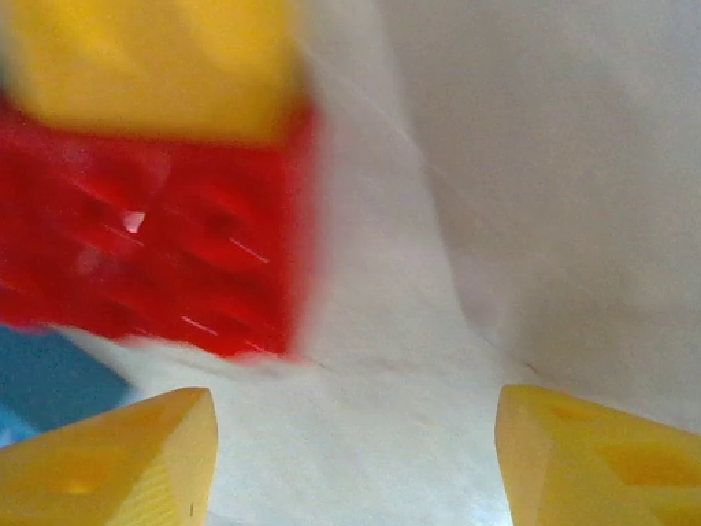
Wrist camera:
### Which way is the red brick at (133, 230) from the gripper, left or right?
left

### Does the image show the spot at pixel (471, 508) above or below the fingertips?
below

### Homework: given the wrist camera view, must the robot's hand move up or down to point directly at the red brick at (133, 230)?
up

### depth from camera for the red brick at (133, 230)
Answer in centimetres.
7.0

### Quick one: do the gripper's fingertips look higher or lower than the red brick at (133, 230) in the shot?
lower

